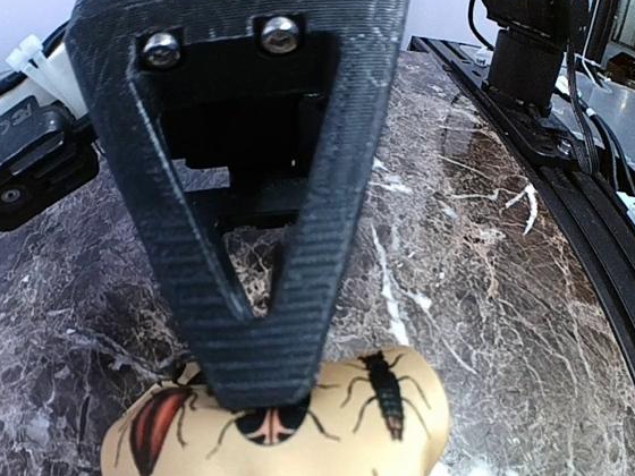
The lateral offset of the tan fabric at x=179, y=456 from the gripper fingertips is 1.7 cm left.
